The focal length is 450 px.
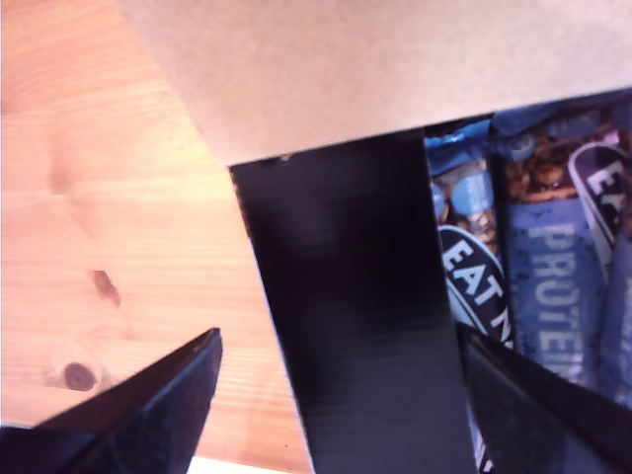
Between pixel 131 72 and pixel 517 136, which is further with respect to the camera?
pixel 131 72

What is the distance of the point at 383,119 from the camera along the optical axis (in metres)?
0.100

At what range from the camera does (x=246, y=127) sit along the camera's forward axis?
109mm

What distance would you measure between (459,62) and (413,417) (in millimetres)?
93

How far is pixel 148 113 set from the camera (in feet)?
0.728

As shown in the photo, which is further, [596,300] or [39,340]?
[39,340]

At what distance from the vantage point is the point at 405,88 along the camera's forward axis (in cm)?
9.4

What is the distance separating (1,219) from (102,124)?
109 millimetres

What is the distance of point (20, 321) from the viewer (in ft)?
1.001

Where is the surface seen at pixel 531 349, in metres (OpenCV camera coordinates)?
(0.064, 0.033, 0.138)

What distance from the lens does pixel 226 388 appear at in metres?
0.264

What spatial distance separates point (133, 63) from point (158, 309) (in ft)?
0.437

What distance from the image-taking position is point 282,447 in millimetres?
265

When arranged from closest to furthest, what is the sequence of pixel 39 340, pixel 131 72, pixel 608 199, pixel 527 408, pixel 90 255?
pixel 527 408 < pixel 608 199 < pixel 131 72 < pixel 90 255 < pixel 39 340

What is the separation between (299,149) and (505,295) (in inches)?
2.93

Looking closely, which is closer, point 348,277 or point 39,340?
point 348,277

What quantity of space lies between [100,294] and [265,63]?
227 mm

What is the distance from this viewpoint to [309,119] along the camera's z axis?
0.104 m

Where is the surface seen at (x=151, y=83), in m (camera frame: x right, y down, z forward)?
(-0.083, -0.077, 0.217)

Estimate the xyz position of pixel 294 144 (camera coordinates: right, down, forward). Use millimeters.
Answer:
(-7, -24, 110)

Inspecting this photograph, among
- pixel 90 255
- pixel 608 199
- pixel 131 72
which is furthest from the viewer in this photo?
pixel 90 255

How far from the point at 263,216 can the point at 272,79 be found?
3.7cm

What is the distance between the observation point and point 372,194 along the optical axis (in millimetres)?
112
